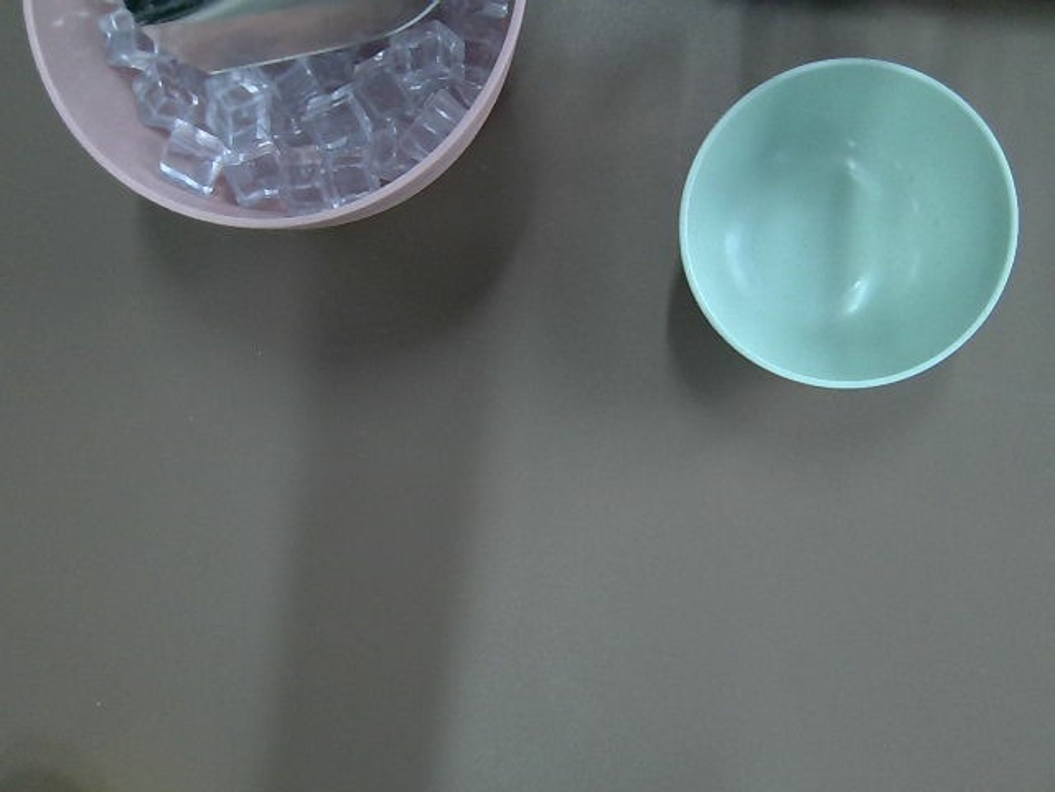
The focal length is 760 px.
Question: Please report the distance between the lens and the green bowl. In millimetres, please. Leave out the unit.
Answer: 364

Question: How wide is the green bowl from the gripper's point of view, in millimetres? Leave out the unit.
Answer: 137

